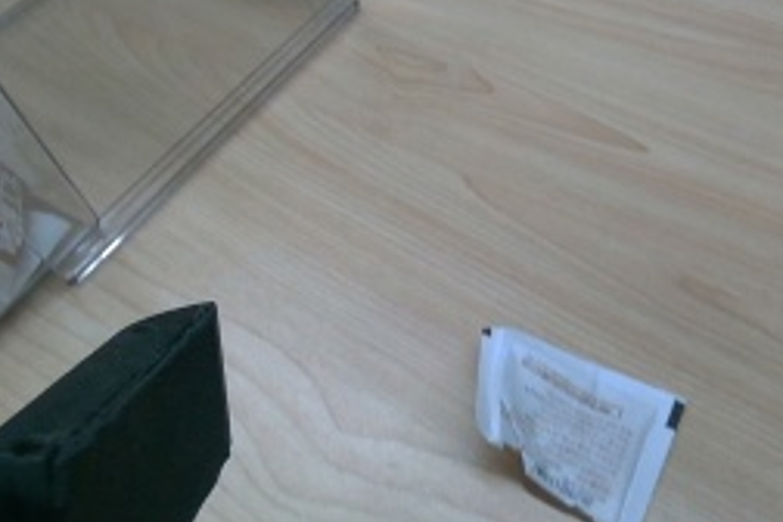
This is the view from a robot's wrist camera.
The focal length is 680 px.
Is the 40mm opening of the gripper wide enough for the white paper sachet at (573, 433)? (yes/no)
=> No.
Give the horizontal direction the white paper sachet at (573, 433) has to move in to be centred in the image.
=> left
